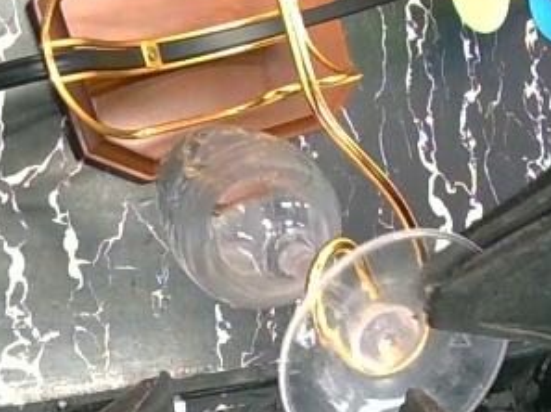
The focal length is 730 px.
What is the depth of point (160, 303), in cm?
45.9
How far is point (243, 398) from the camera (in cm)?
50.0
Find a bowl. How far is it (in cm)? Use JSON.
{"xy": [251, 216], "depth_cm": 26.2}
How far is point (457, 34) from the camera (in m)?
0.607
